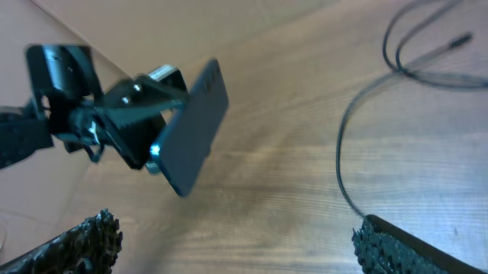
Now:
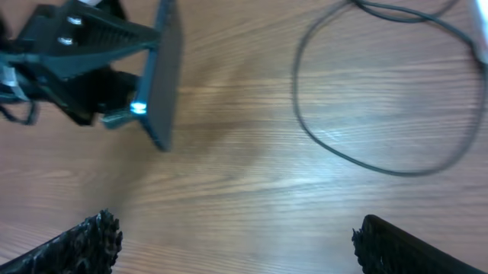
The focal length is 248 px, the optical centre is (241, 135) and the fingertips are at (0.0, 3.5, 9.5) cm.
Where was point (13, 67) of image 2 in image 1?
[93, 118]
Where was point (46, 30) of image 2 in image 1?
[117, 93]
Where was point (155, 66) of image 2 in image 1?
[180, 119]
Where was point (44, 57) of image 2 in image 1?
[107, 109]
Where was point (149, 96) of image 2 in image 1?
[165, 140]
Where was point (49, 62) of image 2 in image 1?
[110, 114]
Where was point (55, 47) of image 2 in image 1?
[117, 103]
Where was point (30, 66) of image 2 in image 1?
[101, 117]
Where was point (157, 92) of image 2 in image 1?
[177, 140]
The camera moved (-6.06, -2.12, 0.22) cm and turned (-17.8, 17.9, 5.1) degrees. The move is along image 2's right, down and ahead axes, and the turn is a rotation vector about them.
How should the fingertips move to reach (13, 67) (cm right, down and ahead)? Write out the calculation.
In image 1: (93, 118)
Lens distortion: small
With the camera's turn undone = (93, 118) rotated by (17.8, -17.9, -5.1) degrees = (-67, 40)
Parallax in x = -67 - 13 = -80 px
Pixels from centre = -67 - 241 = -308 px
Depth = (focal length * move right - pixels from centre * move ahead) / parallax = (248 * (-6.06) - (-308) * 0.22) / (-80) = (-1502.88 - (-67.76)) / (-80) = -1435.12 / (-80) = 17.9 cm
Right of the camera: about -16.7 cm
Down from the camera: about -5.0 cm
Offset = (right, down, depth) - fingertips = (-16.7, -5.0, 17.9) - (0.0, 3.5, 9.5) = (-16.7, -8.5, 8.4) cm
If I closed now, would that point be between the fingertips? no
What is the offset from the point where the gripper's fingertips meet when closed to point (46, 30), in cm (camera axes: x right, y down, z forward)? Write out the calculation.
In image 1: (117, 93)
Lens distortion: small
With the camera's turn undone = (117, 93) rotated by (17.8, -17.9, -5.1) degrees = (-38, 2)
Parallax in x = -38 - 46 = -84 px
Pixels from centre = -38 - 241 = -279 px
Depth = (focal length * move right - pixels from centre * move ahead) / parallax = (248 * (-6.06) - (-279) * 0.22) / (-84) = (-1502.88 - (-61.38)) / (-84) = -1441.5 / (-84) = 17.2 cm
Right of the camera: about -13.7 cm
Down from the camera: about -7.3 cm
Offset = (right, down, depth) - fingertips = (-13.7, -7.3, 17.2) - (0.0, 3.5, 9.5) = (-13.7, -10.8, 7.7) cm
If I closed now, would that point be between the fingertips? no
